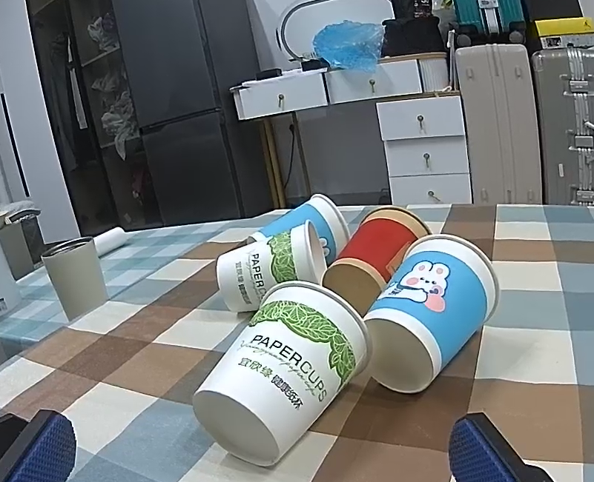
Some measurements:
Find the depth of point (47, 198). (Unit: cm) about 337.8 centimeters
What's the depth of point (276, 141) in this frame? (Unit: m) about 2.581 meters
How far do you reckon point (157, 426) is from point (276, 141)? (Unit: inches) about 95.2 inches
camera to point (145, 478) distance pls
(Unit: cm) about 21.7 centimeters
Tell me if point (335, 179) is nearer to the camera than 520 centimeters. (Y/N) Y
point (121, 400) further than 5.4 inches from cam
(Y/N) Y
